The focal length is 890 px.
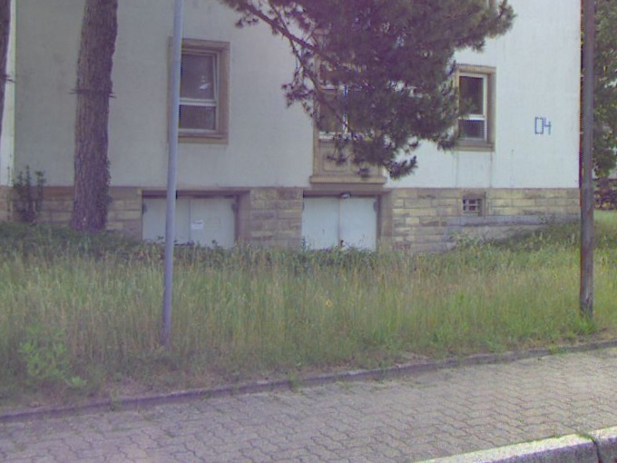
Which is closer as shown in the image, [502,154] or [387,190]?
[387,190]

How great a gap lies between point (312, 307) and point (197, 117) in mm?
15728

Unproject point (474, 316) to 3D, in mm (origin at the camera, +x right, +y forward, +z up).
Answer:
(1388, 7704, -673)

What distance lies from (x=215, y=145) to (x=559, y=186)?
1141 cm

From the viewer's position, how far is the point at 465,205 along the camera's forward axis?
2509cm

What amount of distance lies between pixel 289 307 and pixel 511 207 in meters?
18.9

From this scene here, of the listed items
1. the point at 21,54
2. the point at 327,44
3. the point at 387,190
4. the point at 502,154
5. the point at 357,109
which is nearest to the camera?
the point at 327,44

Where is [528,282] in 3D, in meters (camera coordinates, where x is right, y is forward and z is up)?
(2.04, 8.53, -0.45)

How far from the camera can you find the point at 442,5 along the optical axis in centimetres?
1120

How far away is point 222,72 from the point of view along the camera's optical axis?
802 inches

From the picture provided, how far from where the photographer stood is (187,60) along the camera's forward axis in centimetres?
2321

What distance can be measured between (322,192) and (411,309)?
14.9 meters

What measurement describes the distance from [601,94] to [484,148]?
16.6m

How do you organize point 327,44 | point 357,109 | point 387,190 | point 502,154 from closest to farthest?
point 327,44
point 357,109
point 387,190
point 502,154

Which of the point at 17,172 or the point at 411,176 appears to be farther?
the point at 411,176

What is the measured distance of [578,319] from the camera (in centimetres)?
790

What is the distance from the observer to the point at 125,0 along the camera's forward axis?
62.2ft

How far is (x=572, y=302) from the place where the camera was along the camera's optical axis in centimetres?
812

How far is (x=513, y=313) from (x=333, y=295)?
1559 mm

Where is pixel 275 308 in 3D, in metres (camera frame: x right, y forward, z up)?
(-0.28, 7.46, -0.60)

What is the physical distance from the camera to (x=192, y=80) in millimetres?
22845

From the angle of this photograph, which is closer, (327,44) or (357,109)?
(327,44)

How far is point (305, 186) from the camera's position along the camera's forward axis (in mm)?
22190
